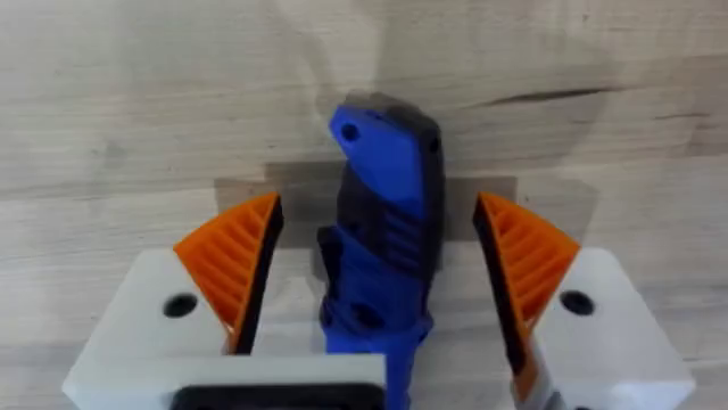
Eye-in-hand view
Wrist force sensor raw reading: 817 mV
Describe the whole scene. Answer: A blue and black object that looks like a handheld tool lies on a pale wood-grain surface. A gripper with white jaws and orange, ribbed fingertips is positioned around it, with one finger on each side.
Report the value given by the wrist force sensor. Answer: The wrist force sensor reads 817 mV.
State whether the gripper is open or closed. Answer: The gripper is open.
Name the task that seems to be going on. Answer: Picking up a handheld tool
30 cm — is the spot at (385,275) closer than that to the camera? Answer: Yes
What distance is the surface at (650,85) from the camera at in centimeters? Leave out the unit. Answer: 18.0
